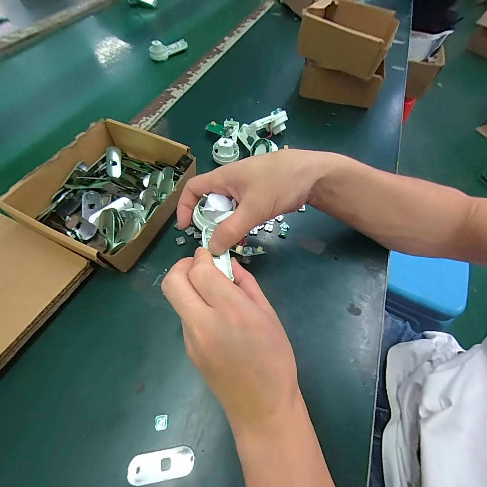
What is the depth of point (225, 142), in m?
0.363
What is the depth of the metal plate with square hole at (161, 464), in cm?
19.1
